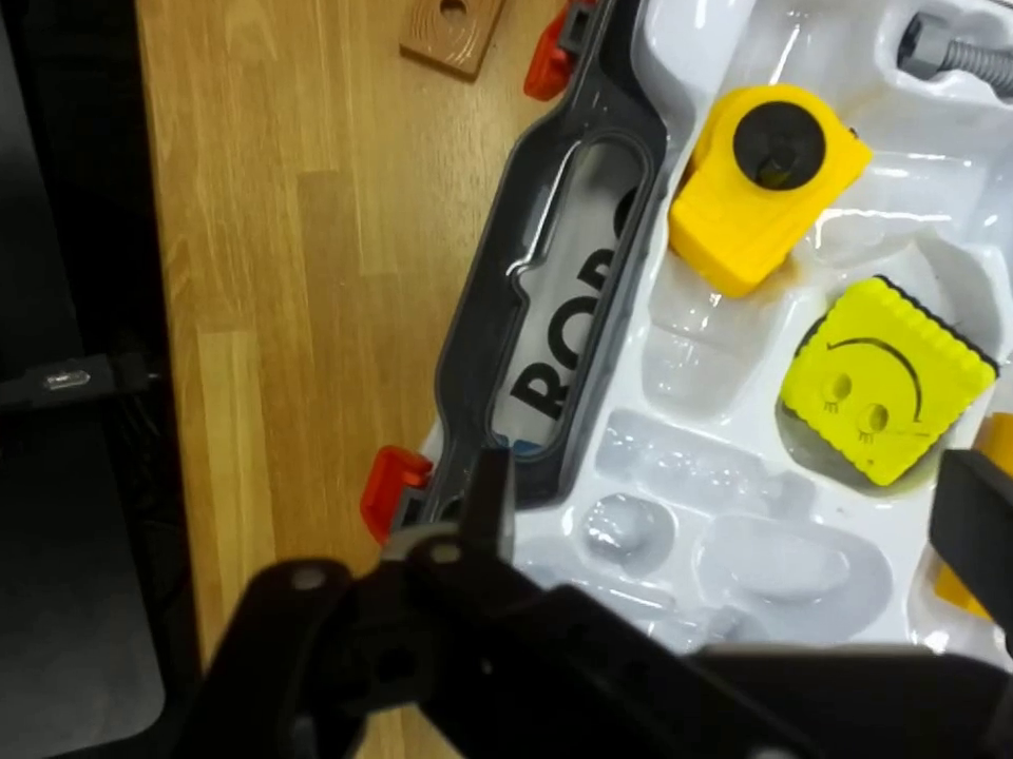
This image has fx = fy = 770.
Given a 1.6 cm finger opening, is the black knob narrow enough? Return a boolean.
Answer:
False
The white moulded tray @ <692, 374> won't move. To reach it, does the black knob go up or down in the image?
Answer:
Down.
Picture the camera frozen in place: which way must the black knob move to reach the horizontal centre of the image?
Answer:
Left.
